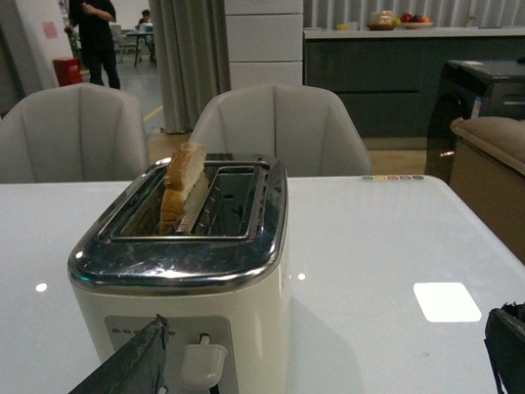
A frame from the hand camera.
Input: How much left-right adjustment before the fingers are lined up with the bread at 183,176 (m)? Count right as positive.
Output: -0.087
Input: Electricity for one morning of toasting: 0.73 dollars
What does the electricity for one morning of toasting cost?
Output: 0.73 dollars
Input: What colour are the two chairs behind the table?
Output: Grey
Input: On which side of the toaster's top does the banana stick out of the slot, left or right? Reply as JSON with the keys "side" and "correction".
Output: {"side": "left", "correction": "It is a slice of bread, not a banana."}
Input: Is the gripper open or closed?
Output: Open
